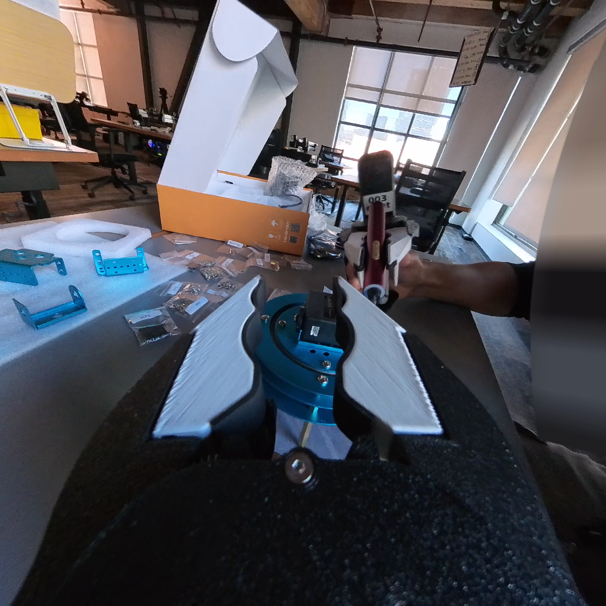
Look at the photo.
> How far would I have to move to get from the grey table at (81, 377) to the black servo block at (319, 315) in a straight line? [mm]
About 206mm
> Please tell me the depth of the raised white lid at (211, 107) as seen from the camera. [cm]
About 39.9cm
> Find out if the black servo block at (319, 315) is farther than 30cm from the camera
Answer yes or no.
No
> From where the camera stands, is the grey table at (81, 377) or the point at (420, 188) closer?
The grey table at (81, 377)
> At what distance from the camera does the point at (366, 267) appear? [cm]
About 24.8cm
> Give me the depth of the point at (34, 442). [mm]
About 167mm
